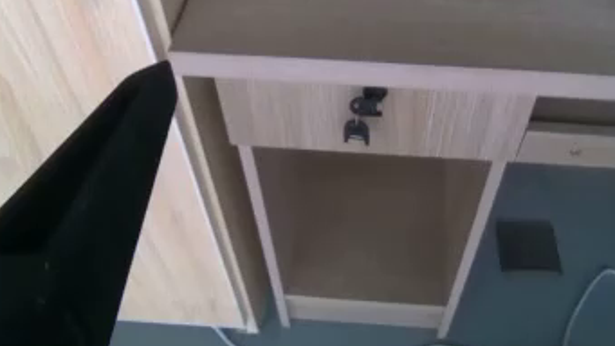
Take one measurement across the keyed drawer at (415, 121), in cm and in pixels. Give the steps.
Real span: about 28.7 cm
Edges: (224, 111), (523, 128)
Span in the image = sqrt((523 - 224)^2 + (128 - 111)^2) = 299 px
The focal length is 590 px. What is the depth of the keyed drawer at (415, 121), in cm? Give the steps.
Depth = focal length * real span / span in the image = 590 * 28.7 / 299 = 56.6 cm
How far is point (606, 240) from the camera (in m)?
1.128
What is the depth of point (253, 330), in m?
0.985
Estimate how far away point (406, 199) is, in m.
1.061
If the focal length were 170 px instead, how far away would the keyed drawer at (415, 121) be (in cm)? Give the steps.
Depth = focal length * real span / span in the image = 170 * 28.7 / 299 = 16.3 cm
